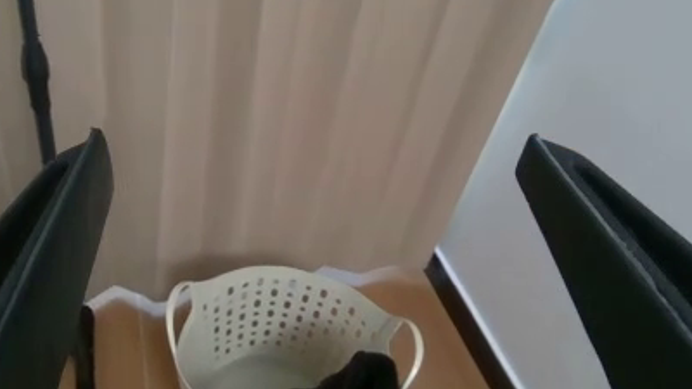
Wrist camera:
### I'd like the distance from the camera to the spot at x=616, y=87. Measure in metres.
1.082

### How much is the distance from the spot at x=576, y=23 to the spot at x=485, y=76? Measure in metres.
0.203

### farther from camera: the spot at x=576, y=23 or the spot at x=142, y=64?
spot at x=576, y=23

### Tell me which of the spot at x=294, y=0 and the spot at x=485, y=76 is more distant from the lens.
spot at x=485, y=76

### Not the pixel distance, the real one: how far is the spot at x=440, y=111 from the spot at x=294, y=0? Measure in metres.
0.468

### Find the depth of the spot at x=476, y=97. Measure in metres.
1.295

